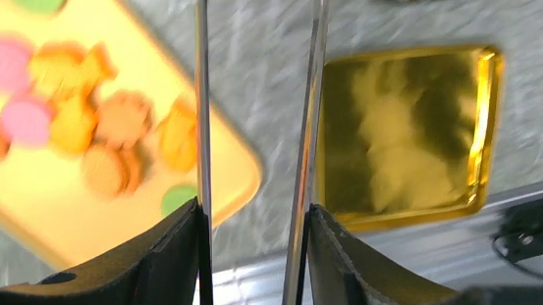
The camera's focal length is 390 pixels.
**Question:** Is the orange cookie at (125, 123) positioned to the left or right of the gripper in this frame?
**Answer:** left

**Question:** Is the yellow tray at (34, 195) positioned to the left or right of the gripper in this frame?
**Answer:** left

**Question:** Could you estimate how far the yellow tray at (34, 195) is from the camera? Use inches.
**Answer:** 14 inches

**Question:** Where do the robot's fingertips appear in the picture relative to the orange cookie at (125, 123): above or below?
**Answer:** below

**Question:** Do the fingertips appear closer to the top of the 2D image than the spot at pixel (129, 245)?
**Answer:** yes

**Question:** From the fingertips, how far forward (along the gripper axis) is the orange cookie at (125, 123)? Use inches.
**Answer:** 6 inches

